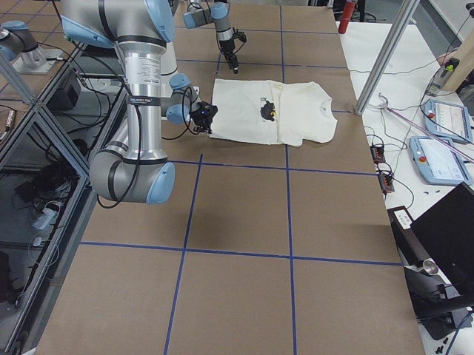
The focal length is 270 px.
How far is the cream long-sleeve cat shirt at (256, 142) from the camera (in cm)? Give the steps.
Endpoints: (211, 137), (301, 146)
Real size ~ 43.4 cm
Apparent size = sqrt((301 - 211)**2 + (146 - 137)**2) = 90 px
Distance from the camera = focal length * real size / apparent size = 270 * 43.4 / 90 = 130.2 cm
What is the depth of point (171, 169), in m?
0.75
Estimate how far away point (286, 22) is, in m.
2.04
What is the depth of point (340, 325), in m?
0.89
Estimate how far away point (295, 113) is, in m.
1.45
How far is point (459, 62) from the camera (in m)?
1.57
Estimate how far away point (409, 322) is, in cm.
88.8
